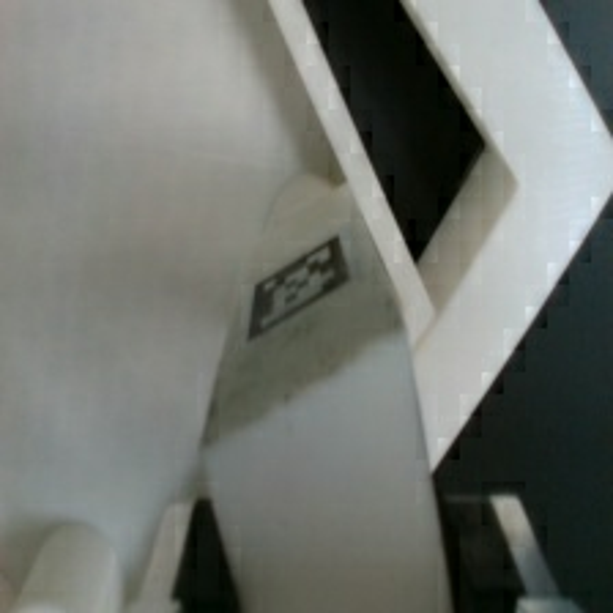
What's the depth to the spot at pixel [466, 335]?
12.8 centimeters
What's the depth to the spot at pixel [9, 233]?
13.8 centimeters
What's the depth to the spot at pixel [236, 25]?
13.5 centimeters
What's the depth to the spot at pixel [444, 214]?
14.2 centimeters
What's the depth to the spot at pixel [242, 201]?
14.7 centimeters
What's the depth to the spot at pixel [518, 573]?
7.0 centimeters
